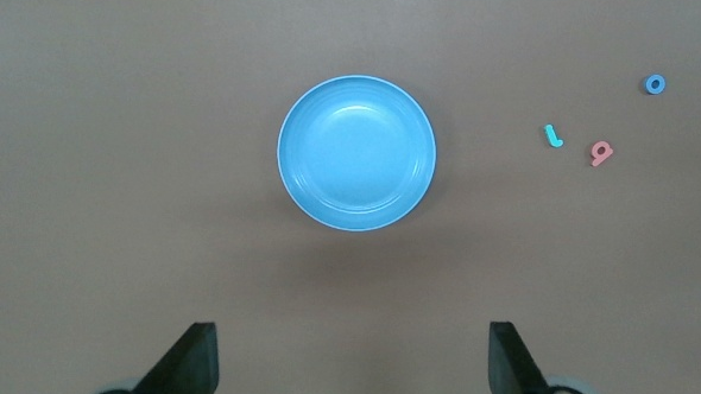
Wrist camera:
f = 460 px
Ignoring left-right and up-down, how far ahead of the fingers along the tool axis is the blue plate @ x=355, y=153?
432 millimeters

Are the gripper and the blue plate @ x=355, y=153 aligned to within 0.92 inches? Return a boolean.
false

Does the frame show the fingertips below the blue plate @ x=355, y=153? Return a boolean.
true

